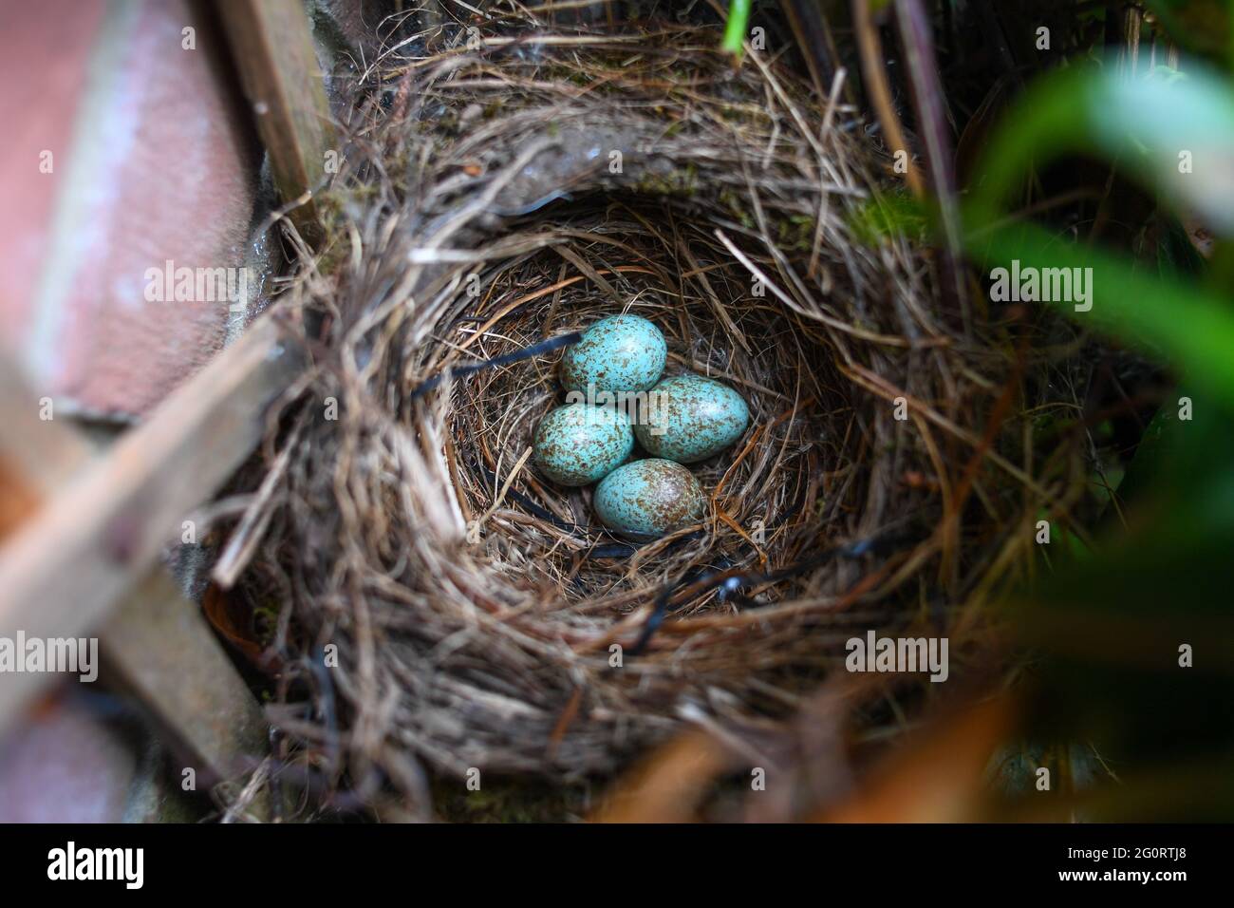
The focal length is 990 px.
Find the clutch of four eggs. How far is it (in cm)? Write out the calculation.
Pixel: (627, 416)
Opposite edges: (600, 323), (669, 528)
Apparent size = √((669 - 600)² + (528 - 323)²) = 216 px
True size ≈ 5.5 cm
Depth = focal length · true size / apparent size = 990 · 5.5 / 216 = 25.2 cm
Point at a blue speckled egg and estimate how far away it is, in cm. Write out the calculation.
Pixel: (649, 498)
Opposite edges: (592, 503), (703, 496)
Apparent size = √((703 - 592)² + (503 - 496)²) = 111 px
True size ≈ 2.8 cm
Depth = focal length · true size / apparent size = 990 · 2.8 / 111 = 25.0 cm
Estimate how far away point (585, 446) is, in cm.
24.7
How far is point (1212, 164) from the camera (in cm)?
14.3
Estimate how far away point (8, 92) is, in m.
0.149
